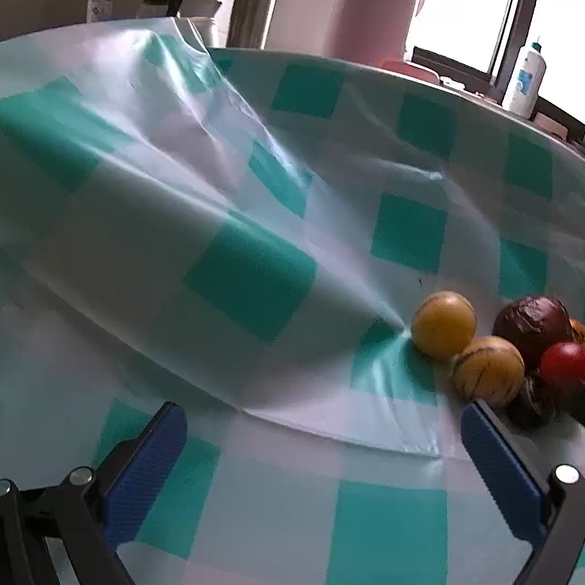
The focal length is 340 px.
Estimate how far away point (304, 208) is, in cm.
23.2
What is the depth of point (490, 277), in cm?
25.5
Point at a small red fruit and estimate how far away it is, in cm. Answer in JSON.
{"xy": [566, 365], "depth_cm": 17.0}
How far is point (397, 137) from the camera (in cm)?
25.7
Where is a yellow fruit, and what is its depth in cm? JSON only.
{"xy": [445, 320], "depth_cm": 20.1}
